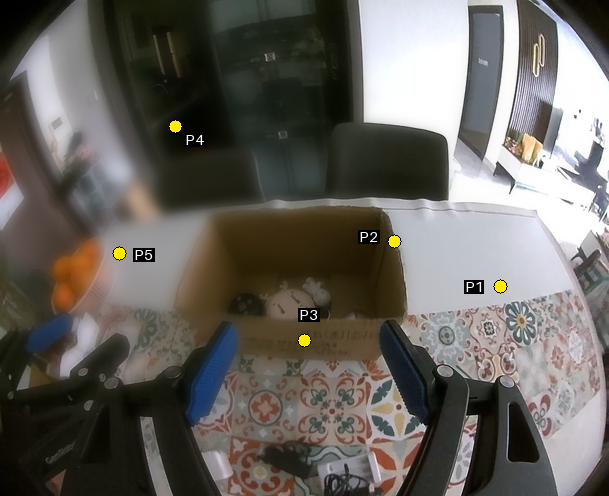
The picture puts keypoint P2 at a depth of 23.8 cm.
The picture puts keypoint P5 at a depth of 51.6 cm.
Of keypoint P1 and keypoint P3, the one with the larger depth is keypoint P1.
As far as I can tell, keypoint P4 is 166.1 cm from the camera.
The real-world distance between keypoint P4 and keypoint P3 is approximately 230.8 cm.
